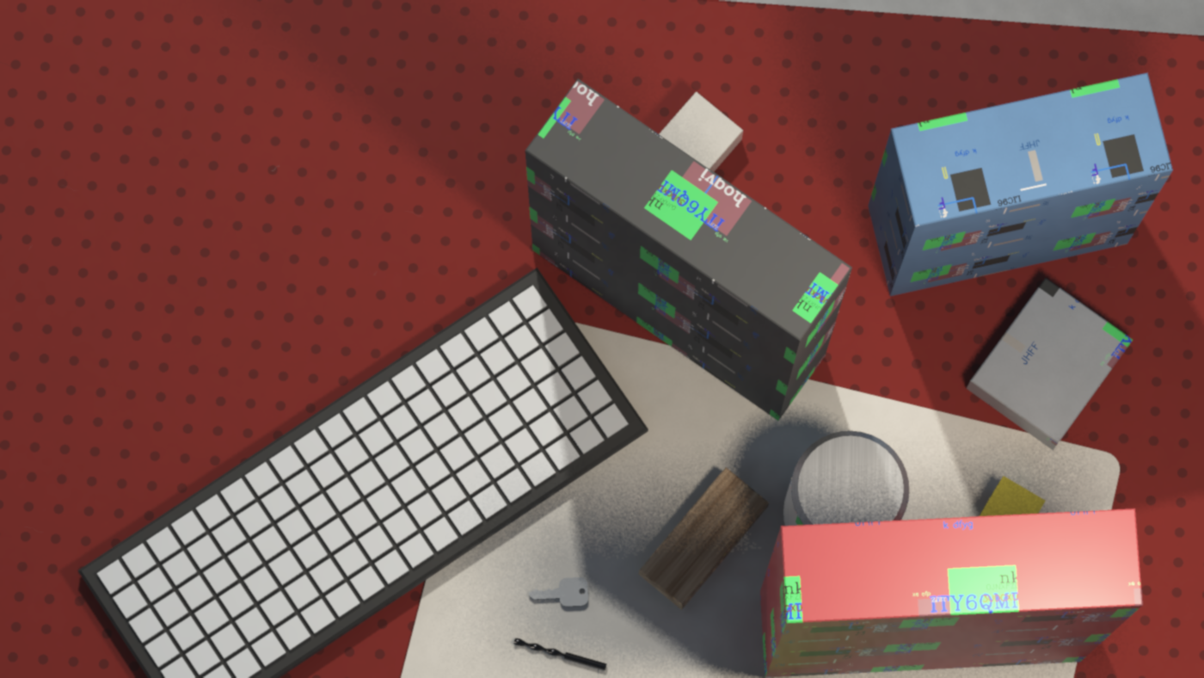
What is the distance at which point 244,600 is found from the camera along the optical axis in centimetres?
249.1

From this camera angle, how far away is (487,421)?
8.256 feet

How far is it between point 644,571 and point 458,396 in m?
0.167

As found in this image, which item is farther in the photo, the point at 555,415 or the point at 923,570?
the point at 555,415

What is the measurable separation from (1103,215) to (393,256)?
469 mm

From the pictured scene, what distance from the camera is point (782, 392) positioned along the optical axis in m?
2.436

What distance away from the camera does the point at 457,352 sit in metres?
2.522

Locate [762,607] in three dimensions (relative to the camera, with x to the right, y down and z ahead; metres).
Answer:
(0.103, 0.172, 2.487)

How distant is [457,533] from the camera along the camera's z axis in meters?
2.502

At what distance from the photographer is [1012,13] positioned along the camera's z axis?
3.567m

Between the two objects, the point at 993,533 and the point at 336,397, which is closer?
the point at 993,533

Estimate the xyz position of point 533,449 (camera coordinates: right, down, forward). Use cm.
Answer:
(-4.4, 7.2, 251.0)

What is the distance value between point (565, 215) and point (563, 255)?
4.74 inches

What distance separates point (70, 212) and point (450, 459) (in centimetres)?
30.5

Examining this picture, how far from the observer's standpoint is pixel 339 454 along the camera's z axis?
2509mm

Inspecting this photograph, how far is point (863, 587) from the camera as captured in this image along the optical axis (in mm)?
2215
